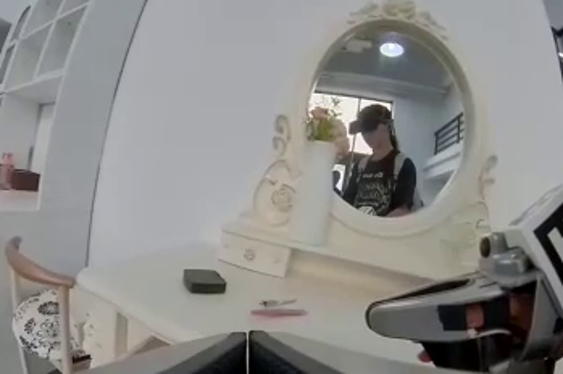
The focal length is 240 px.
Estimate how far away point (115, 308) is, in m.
0.329
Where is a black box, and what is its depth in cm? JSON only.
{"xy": [204, 282], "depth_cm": 39.3}
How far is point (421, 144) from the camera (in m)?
0.573
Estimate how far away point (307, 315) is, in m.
0.385
